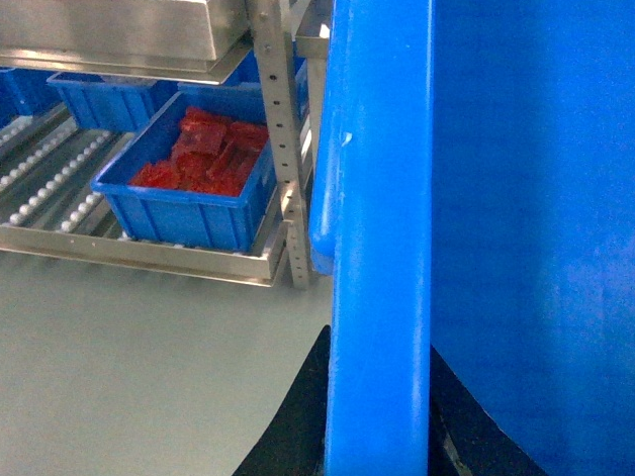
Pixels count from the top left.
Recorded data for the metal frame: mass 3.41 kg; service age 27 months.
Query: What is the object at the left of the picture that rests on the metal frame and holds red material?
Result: It is a blue plastic bin.
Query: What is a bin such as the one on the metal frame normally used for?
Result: Holding and storing items
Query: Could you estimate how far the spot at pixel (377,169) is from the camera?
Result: around 2.7 inches
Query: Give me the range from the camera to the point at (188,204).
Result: around 35.5 inches
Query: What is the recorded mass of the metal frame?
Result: 3.41 kg
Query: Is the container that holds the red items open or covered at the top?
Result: Open at the top
